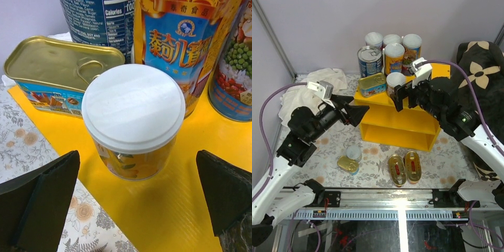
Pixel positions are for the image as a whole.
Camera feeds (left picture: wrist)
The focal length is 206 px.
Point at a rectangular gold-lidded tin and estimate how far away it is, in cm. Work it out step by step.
Pixel: (59, 63)
Edges: (56, 112), (67, 42)
Size in pixels = √((67 - 56)² + (112 - 42)²) = 71 px
True size ≈ 6.7 cm
Distance = focal length × true size / size in pixels = 206 × 6.7 / 71 = 19.4 cm
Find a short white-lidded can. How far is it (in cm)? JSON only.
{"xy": [133, 107], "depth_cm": 12.5}
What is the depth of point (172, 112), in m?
0.124
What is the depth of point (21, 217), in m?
0.076
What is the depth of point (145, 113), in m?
0.123
